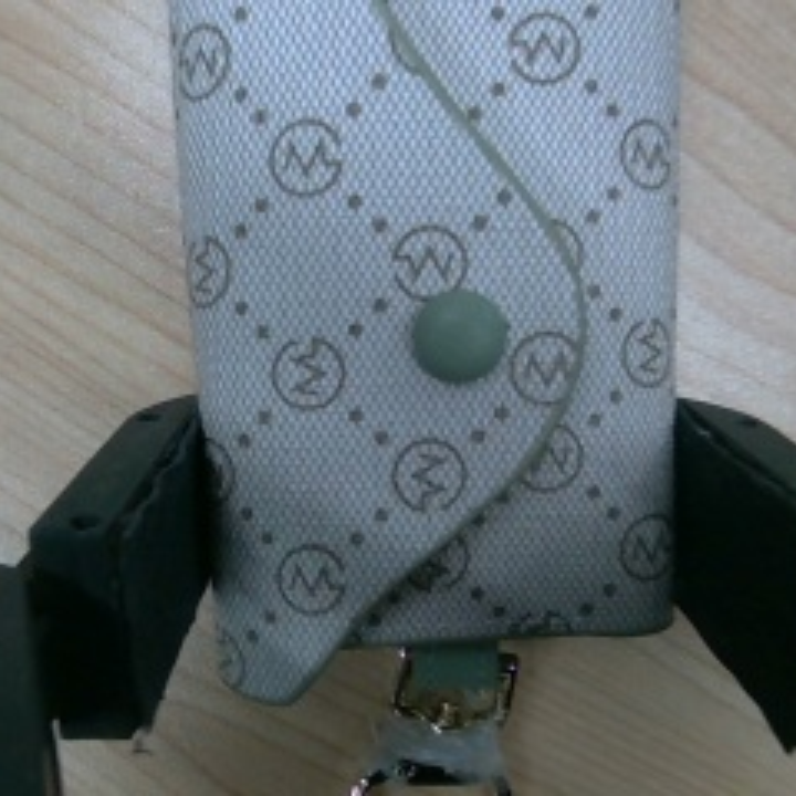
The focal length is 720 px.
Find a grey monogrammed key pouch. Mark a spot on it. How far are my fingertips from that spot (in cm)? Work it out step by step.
Where the fingertips would meet: pixel (430, 452), depth ≈ 11.2 cm
Grey monogrammed key pouch: pixel (426, 313), depth ≈ 7.4 cm
Ahead = object depth - fingertip depth = 7.4 - 11.2 = -3.8 cm
Right of the fingertips ≈ -0.3 cm
Down from the fingertips ≈ -1.7 cm
Straight-line distance = √(ahead² + right² + down²) = √((-3.8)² + (-0.3)² + (-1.7)²) = 4.2 cm
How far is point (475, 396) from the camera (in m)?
0.076
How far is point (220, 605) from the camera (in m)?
0.085
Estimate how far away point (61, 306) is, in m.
0.108
